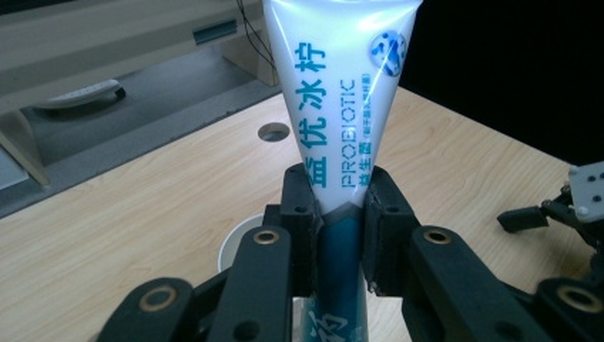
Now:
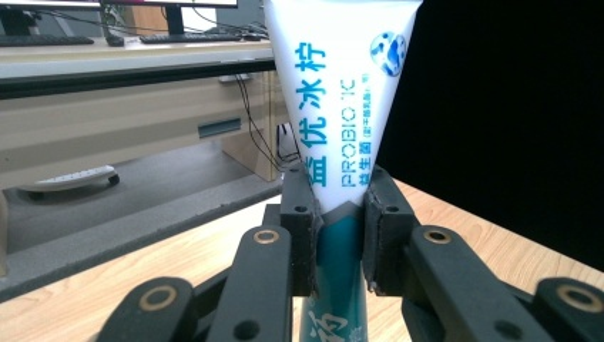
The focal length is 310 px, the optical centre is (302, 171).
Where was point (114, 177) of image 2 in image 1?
[120, 90]
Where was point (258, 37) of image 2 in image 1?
out of view
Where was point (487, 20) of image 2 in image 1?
out of view
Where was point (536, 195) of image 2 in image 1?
[519, 88]
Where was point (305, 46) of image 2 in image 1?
moved
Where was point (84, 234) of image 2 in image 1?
[105, 146]
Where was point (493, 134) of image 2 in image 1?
[486, 25]
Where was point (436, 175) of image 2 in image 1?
[428, 72]
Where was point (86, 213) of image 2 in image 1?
[102, 126]
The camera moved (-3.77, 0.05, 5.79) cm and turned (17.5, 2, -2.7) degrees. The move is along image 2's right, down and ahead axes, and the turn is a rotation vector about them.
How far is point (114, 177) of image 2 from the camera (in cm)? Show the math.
Match in image 1: (120, 90)
Lens distortion: small
Corrected for the turn = (120, 90) rotated by (-17.5, -2, 2.7) degrees = (114, 177)
Disparity in x = 114 - 114 = 0 px, too small to triangulate
Estimated depth: about 164.4 cm
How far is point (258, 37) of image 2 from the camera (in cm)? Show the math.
Match in image 1: out of view, so can't triangulate
Estimated depth: about 150.6 cm
